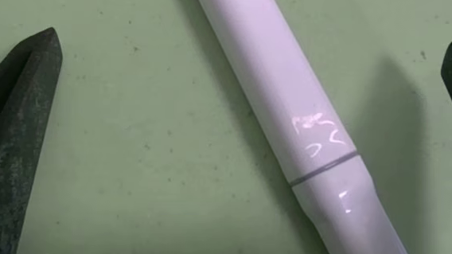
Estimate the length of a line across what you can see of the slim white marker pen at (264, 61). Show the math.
True size: about 1.6 cm
Edges: (235, 77), (298, 44)
Apparent size = sqrt((298 - 235)^2 + (77 - 44)^2) = 71 px
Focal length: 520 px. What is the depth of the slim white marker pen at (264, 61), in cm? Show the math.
Distance from the camera = focal length * true size / apparent size = 520 * 1.6 / 71 = 11.7 cm
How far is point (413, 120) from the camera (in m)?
0.130
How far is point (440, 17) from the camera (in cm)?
14.1
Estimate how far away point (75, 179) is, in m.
0.113
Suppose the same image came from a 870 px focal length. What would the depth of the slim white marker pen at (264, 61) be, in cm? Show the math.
Distance from the camera = focal length * true size / apparent size = 870 * 1.6 / 71 = 19.6 cm
